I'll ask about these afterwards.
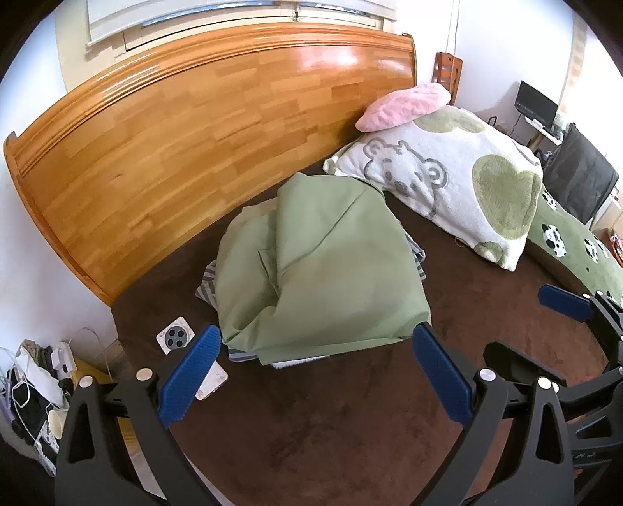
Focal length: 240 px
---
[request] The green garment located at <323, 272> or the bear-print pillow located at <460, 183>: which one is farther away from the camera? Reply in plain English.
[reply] The bear-print pillow.
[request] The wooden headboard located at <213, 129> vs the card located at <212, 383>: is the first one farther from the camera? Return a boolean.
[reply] True
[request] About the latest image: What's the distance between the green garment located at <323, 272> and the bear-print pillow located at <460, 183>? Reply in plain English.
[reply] Approximately 0.489 m.
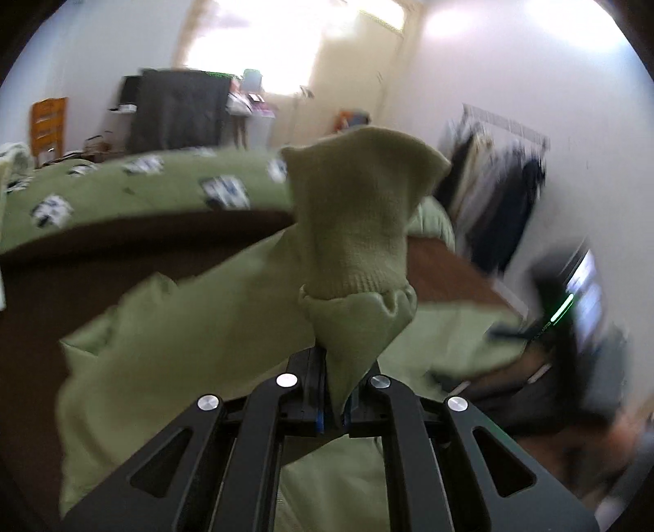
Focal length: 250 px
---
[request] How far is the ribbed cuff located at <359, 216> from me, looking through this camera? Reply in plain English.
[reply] Maybe 0.084 m.
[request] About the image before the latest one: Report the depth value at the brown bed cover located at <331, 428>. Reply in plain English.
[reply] Roughly 0.325 m.
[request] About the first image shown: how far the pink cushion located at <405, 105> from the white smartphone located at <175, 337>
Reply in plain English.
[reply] Looks like 0.798 m.
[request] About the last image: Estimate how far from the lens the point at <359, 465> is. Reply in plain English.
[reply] Somewhere near 0.206 m.
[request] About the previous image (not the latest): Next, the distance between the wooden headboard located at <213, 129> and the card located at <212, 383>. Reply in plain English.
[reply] Approximately 0.519 m.
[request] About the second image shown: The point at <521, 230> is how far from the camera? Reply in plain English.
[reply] Roughly 1.083 m from the viewpoint.
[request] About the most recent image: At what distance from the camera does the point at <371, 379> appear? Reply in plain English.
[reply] Somewhere near 0.077 m.
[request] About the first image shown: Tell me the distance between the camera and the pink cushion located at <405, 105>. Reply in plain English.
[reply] It's 0.535 m away.
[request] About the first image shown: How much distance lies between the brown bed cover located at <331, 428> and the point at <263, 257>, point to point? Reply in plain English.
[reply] roughly 0.302 m
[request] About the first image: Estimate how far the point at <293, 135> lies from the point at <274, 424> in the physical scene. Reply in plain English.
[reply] Best guess: 0.689 m.
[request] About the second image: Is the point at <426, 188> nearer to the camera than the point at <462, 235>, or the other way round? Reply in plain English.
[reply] Closer: the point at <426, 188>
